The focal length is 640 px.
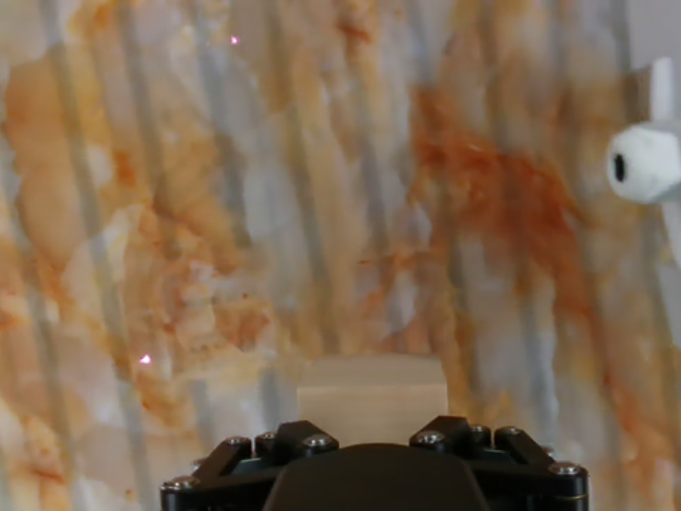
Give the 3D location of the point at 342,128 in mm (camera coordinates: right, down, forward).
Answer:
(1, -73, 369)

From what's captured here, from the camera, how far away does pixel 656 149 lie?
0.678ft

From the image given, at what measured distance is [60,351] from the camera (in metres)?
0.376

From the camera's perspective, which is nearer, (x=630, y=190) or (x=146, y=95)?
(x=630, y=190)

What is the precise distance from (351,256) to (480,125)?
10.7cm

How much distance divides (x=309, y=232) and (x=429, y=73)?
0.114 meters

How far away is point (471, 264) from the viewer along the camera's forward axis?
376mm

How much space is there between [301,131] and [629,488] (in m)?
0.295

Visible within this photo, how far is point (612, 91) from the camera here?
37.0cm

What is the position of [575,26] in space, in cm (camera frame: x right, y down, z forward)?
(13.6, -13.3, 36.7)

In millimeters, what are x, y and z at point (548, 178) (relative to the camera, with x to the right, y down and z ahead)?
(122, -46, 372)

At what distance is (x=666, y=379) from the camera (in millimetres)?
383

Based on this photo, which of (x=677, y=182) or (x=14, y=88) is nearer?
(x=677, y=182)

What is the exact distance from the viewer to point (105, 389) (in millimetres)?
378

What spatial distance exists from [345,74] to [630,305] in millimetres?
218

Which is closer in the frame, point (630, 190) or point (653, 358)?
point (630, 190)

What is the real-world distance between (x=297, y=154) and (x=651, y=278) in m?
0.225

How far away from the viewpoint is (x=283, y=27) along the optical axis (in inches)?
14.38

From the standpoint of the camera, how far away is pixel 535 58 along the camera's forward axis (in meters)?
0.368

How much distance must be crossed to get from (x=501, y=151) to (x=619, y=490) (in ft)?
0.726

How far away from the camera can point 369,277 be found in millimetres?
375
